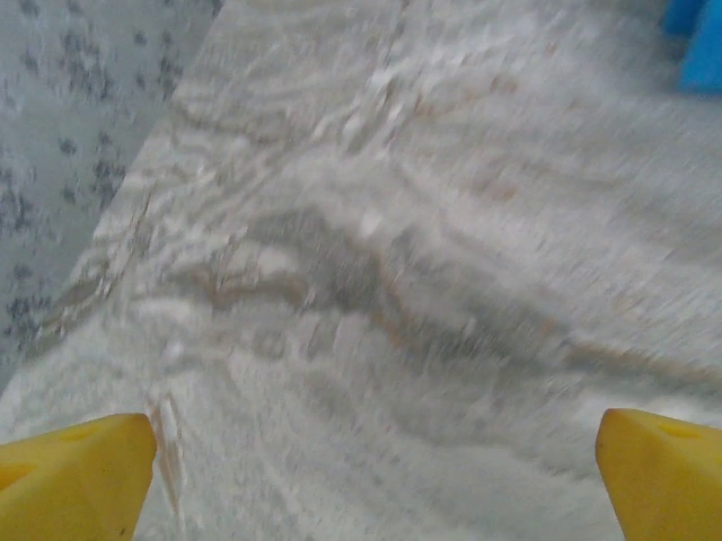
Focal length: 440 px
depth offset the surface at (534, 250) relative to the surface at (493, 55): -6.2 cm.
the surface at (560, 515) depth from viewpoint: 14.6 cm.
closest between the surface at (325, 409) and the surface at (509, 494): The surface at (509, 494).
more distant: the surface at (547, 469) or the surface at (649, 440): The surface at (547, 469).
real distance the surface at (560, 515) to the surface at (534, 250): 10.2 cm.
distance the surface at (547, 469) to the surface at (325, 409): 8.7 cm.
